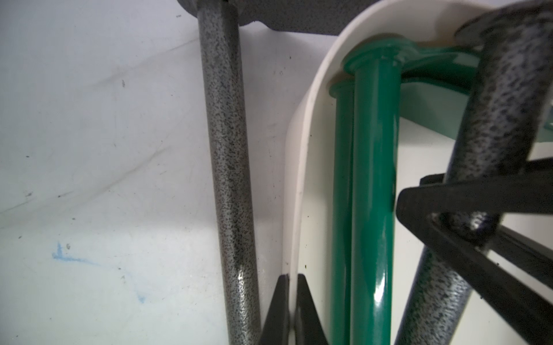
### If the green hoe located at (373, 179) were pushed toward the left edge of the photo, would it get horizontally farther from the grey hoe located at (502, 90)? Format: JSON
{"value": "yes"}

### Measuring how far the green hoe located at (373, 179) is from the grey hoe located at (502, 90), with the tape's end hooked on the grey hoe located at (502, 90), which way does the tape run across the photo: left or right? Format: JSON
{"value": "left"}

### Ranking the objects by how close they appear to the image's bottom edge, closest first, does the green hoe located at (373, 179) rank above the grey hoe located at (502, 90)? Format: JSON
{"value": "yes"}

